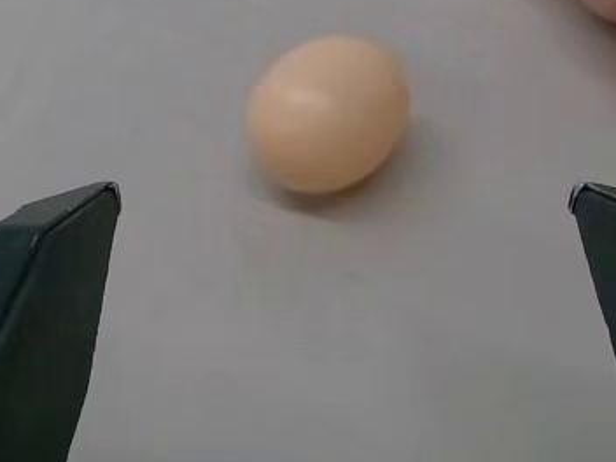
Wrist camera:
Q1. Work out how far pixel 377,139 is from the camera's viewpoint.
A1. 0.176 m

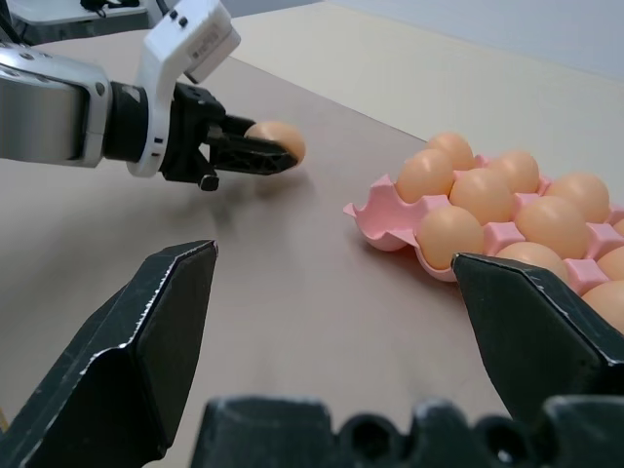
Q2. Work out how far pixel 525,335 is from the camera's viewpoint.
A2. 0.073 m

